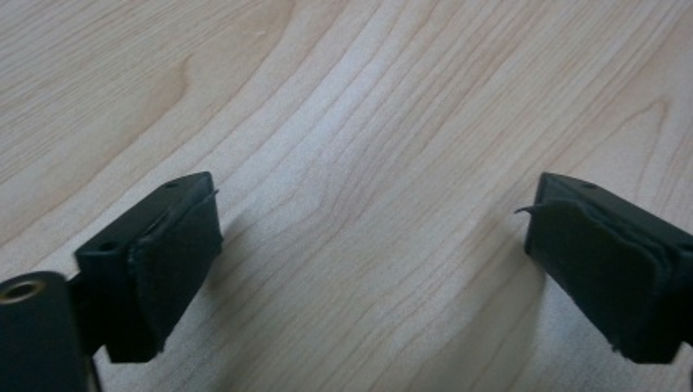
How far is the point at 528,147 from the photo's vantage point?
0.370 feet

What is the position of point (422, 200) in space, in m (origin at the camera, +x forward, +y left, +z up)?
(0.106, -0.023, -0.001)

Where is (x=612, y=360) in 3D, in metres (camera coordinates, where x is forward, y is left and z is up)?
(0.089, -0.067, -0.041)

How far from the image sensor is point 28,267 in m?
0.10

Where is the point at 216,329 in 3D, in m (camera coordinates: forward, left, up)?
(0.093, 0.034, -0.035)

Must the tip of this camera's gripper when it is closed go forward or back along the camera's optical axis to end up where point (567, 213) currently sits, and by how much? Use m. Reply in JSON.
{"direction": "back", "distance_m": 0.036}

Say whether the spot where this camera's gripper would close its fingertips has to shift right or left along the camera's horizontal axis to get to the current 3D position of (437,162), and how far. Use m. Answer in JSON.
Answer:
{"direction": "right", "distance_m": 0.018}

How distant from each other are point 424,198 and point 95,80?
0.12 metres

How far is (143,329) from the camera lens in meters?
0.06

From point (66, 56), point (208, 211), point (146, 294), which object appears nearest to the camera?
point (146, 294)

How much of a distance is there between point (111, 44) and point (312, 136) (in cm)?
8.9

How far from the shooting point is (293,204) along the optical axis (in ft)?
0.35

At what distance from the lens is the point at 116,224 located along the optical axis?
0.216ft

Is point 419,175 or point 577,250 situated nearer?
point 577,250

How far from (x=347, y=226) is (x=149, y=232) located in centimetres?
5.3

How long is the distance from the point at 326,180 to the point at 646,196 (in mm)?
97

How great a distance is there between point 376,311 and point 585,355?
0.05 meters

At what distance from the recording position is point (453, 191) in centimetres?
10.7

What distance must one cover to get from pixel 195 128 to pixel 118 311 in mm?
73

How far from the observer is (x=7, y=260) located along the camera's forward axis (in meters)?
0.10

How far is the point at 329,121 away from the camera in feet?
0.38

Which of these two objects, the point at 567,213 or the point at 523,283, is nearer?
the point at 567,213

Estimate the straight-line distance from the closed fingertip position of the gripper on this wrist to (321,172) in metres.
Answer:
0.02

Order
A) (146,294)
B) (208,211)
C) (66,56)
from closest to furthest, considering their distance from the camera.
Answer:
(146,294)
(208,211)
(66,56)

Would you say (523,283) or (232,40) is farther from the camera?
(232,40)

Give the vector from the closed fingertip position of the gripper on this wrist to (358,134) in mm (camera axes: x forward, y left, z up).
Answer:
(3, 6, 22)

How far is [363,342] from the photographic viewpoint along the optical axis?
9.1cm
